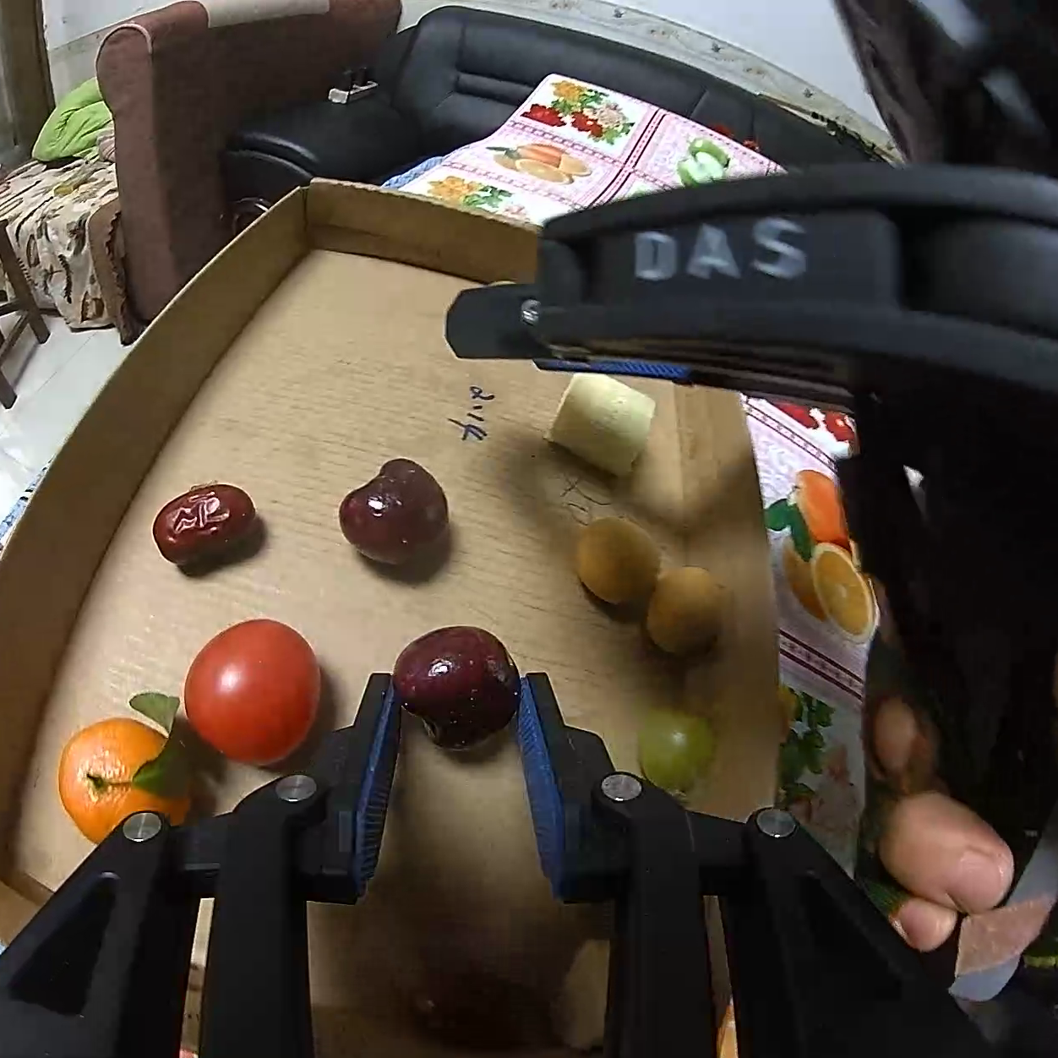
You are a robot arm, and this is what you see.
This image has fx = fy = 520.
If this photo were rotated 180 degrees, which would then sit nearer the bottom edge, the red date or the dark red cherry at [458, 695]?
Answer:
The red date
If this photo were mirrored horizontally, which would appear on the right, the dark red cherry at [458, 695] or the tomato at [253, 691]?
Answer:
The tomato
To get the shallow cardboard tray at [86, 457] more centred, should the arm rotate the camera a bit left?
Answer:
Yes
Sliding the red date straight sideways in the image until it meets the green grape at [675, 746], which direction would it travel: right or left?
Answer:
Right
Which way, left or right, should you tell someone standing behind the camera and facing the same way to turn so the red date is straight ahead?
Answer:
Left
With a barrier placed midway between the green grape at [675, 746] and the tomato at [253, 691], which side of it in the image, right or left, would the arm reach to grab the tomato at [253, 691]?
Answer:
Left
